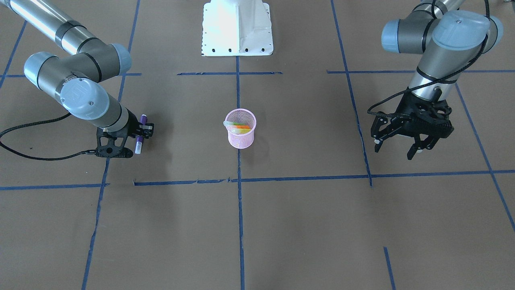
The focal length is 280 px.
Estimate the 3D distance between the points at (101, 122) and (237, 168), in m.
0.39
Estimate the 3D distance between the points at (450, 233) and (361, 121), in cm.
41.3
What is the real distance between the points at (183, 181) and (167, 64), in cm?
45.2
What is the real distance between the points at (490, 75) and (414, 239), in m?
0.73
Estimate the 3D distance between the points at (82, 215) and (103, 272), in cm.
17.0
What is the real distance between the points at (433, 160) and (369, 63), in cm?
41.1
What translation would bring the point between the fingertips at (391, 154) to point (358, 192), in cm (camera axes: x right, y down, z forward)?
-3.0, 12.0, 14.8
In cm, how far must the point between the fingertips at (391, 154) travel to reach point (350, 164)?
19.3
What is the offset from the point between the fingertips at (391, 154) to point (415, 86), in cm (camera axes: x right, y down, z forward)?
-1.8, -13.8, -13.4
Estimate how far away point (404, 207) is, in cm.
81.9
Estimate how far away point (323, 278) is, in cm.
73.2
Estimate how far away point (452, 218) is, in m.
0.81
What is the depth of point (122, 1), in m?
1.12
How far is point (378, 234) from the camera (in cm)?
78.3
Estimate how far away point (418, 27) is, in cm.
60.2
